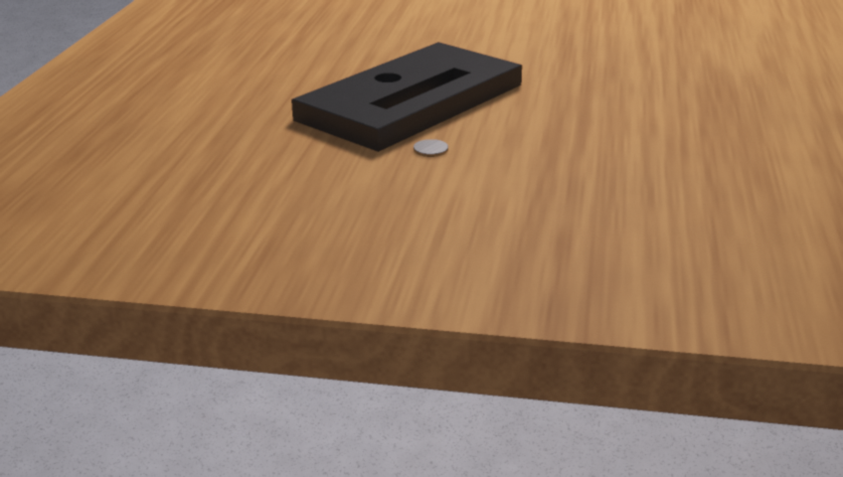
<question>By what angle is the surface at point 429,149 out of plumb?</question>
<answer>About 88°</answer>
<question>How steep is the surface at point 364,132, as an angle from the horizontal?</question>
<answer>About 90°</answer>
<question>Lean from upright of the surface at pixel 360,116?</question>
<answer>About 89°</answer>
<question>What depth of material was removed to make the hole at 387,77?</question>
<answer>About 5 mm</answer>
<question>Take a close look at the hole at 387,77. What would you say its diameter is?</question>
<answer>About 16 mm</answer>
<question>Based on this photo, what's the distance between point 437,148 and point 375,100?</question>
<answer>About 55 mm</answer>
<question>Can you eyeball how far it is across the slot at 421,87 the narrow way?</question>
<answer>About 14 mm</answer>
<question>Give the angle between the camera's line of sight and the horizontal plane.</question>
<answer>About 29°</answer>
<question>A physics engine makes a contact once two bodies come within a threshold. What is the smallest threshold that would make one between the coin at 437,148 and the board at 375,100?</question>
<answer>About 10 mm</answer>
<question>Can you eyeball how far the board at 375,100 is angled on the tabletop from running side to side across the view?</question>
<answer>About 49°</answer>
